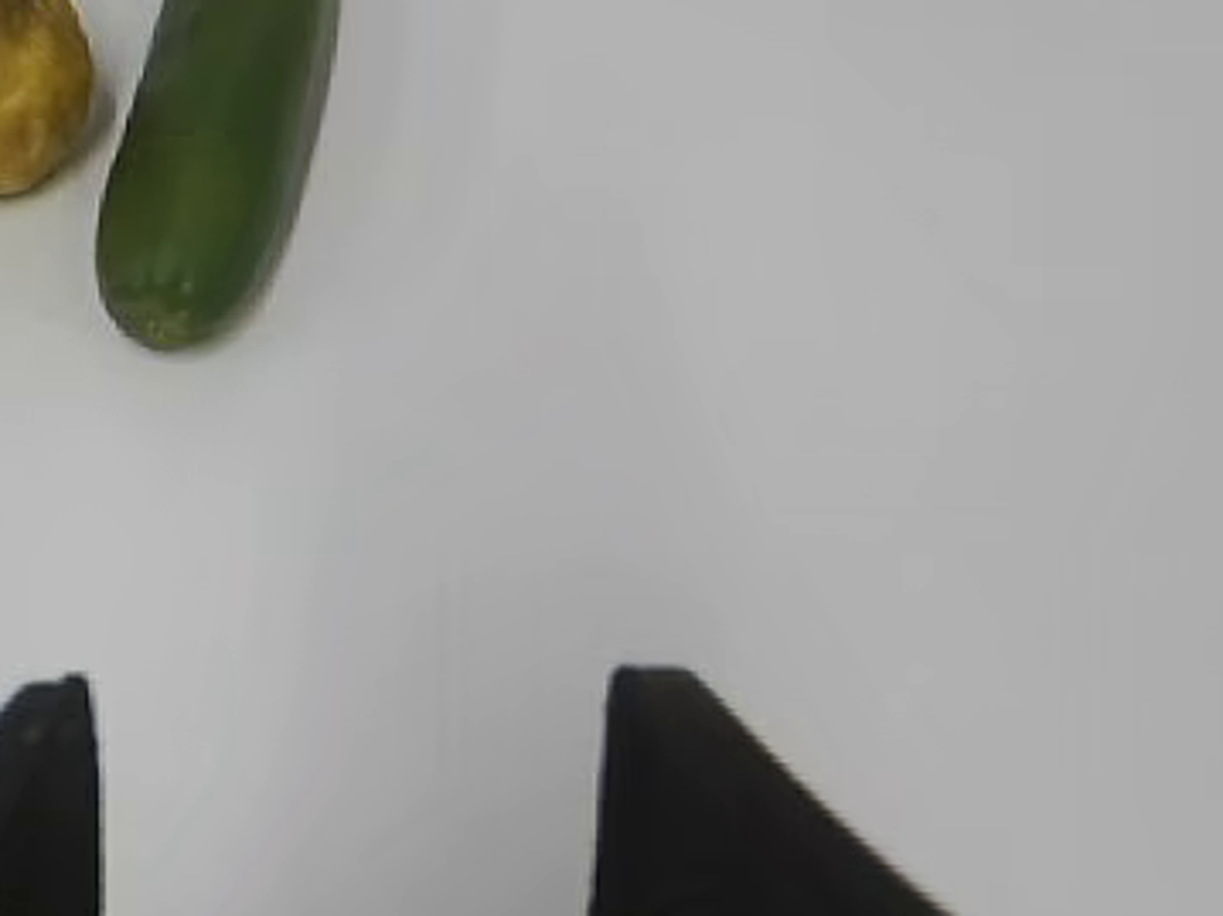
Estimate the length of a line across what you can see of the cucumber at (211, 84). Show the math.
Real size ≈ 4.6 cm
Opposite edges: (145, 65), (318, 116)
Apparent size = √((318 − 145)² + (116 − 65)²) = 180 px
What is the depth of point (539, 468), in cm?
39.6
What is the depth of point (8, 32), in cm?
38.8
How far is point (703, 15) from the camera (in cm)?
48.2
